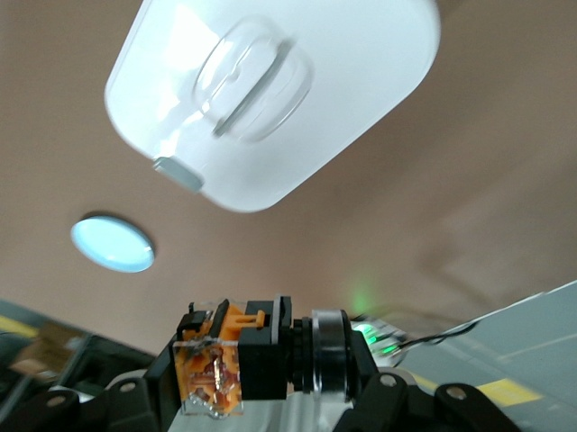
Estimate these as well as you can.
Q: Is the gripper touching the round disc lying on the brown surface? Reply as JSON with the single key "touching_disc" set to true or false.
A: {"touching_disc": false}
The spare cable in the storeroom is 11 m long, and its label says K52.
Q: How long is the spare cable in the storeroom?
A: 11 m long
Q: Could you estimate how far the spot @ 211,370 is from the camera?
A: 4.9 inches
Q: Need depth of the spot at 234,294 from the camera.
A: 36.0 inches
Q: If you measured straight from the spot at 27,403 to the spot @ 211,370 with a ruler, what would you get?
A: 2.1 inches
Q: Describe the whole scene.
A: A brown surface fills most of the view, with a large rounded white object near the top and a small round disc to the left. Black mechanical parts run along the bottom, with an orange part in a clear casing among them. Blurry boxes and a grey-blue area with yellow markings are visible near the lower corners.
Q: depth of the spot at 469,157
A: 21.3 inches
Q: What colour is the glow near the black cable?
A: The glow is green.
